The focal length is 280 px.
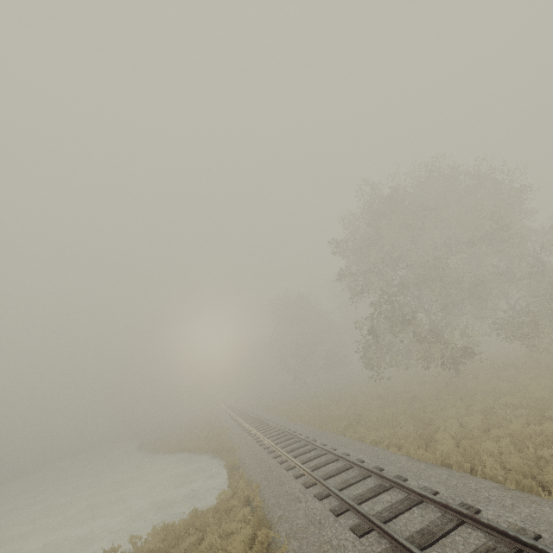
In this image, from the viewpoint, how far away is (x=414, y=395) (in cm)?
1895

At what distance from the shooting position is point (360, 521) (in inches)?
275

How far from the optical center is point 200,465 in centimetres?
2055

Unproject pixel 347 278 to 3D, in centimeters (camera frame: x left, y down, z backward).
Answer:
(-576, 17, -2233)

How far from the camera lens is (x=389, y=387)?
25703 mm

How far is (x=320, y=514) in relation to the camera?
800cm

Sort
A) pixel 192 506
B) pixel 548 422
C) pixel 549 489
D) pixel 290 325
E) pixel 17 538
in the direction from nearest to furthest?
pixel 549 489, pixel 548 422, pixel 192 506, pixel 17 538, pixel 290 325

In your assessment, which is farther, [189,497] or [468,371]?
[468,371]

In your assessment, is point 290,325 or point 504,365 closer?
point 504,365

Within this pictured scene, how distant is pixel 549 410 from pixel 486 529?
306 inches

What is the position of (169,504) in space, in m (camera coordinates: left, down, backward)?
(5.73, 12.22, -14.84)

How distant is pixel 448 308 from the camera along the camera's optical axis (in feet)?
71.3

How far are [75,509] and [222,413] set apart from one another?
27660 mm

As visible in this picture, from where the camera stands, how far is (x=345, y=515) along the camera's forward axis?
755cm

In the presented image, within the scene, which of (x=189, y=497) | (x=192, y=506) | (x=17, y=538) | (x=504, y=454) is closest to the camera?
(x=504, y=454)

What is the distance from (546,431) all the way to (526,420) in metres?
2.08

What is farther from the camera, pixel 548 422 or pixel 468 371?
pixel 468 371

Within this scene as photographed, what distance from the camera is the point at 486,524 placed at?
216 inches

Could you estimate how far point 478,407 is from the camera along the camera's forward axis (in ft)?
42.9
